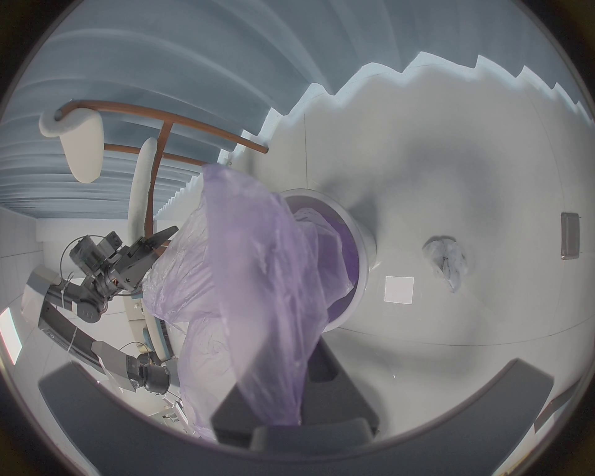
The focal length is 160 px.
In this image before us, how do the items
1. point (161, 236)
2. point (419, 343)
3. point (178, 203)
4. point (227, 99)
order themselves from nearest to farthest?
point (161, 236), point (419, 343), point (227, 99), point (178, 203)

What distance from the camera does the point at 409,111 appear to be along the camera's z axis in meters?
0.304

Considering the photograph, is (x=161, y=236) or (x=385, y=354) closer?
(x=161, y=236)

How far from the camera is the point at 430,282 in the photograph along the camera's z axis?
30.4 centimetres

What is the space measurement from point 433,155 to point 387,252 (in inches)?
10.75

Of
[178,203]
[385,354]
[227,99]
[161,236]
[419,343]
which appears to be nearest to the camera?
[161,236]

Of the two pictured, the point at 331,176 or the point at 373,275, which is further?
the point at 331,176

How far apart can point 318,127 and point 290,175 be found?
195 mm

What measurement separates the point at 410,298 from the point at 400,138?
41.2 cm

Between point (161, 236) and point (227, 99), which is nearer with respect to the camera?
point (161, 236)

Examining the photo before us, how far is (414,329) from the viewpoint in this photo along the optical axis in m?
0.319

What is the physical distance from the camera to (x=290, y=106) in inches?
18.83

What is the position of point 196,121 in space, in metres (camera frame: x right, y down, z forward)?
(-0.310, -0.362, 0.373)

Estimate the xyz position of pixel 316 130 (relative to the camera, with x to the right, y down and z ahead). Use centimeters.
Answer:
(6.8, -37.0, 47.9)

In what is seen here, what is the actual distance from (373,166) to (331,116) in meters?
0.239

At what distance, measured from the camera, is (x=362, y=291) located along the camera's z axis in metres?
0.184

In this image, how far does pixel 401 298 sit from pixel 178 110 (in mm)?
973

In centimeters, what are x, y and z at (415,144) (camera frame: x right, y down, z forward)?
(30.1, -23.9, 31.1)

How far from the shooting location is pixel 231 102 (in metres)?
0.445

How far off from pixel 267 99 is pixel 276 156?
0.215 m

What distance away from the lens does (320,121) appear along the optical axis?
46.9 cm

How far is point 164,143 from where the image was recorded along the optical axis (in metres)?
0.346

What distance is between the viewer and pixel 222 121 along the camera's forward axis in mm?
560
